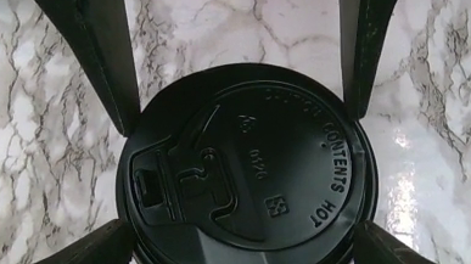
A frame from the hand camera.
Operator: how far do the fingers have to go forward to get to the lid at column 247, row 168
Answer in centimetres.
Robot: 1.9 centimetres
